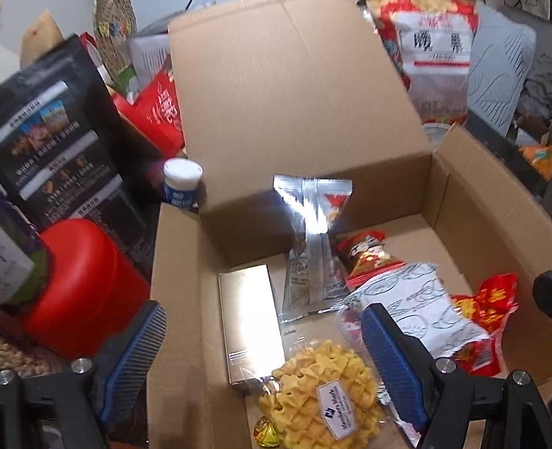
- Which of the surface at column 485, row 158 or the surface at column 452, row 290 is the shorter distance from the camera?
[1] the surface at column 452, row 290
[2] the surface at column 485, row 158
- 2
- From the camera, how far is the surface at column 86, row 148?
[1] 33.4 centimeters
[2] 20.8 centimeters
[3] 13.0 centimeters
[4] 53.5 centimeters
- 2
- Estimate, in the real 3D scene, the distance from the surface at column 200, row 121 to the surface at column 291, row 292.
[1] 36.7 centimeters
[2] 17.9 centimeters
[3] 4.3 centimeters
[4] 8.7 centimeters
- 2
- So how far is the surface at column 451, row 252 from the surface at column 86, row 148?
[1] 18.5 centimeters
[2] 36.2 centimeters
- 2
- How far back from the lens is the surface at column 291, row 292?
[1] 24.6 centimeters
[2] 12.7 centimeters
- 1
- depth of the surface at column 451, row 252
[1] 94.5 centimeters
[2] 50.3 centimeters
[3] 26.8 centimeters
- 3
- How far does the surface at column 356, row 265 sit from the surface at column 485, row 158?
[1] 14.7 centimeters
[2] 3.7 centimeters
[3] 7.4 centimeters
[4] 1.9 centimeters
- 1
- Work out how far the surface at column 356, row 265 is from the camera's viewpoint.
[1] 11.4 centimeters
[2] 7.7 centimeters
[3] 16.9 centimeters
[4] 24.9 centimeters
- 4
